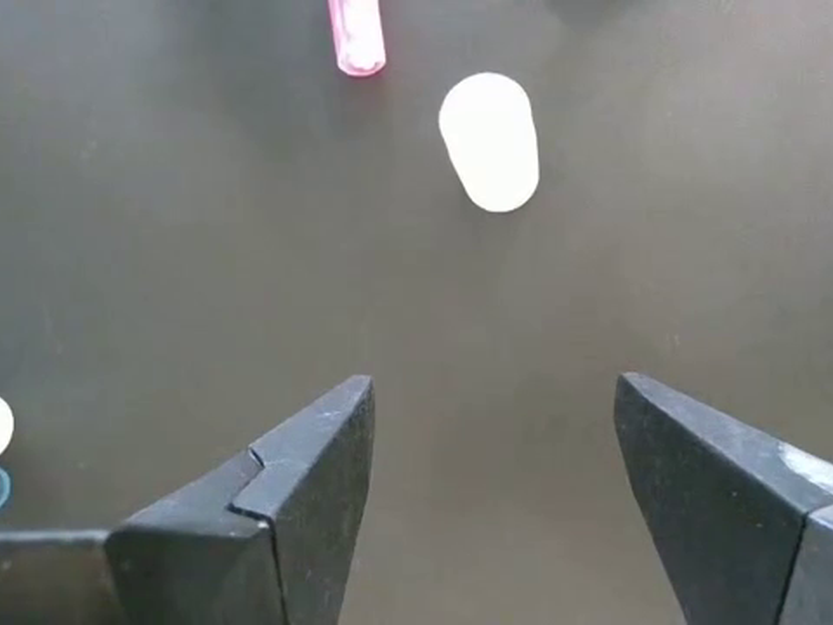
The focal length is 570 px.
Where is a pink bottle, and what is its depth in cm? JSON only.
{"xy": [351, 52], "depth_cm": 25.7}
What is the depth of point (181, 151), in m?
0.286
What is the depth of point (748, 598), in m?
0.071
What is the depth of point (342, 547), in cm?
8.3
